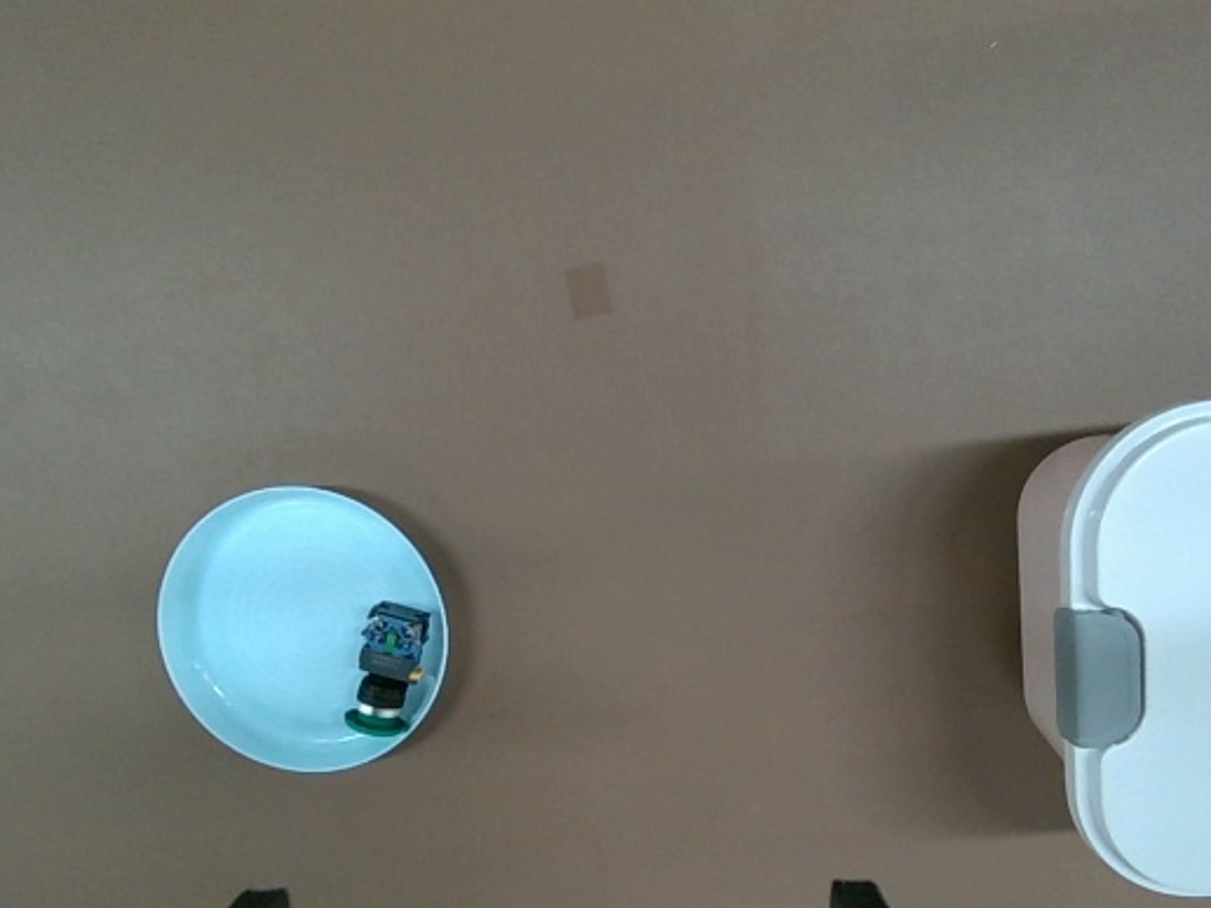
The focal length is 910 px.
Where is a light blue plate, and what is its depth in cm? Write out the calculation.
Position in the image: (275, 580)
Edge pixels: (158, 628), (447, 628)
Size in pixels = 447 − 158 = 289 px
Real size ≈ 18.5 cm
Distance = focal length × real size / size in pixels = 910 × 18.5 / 289 = 58.3 cm
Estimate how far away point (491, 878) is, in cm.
61.5
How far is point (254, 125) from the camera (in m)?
0.535
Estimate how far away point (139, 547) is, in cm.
58.5
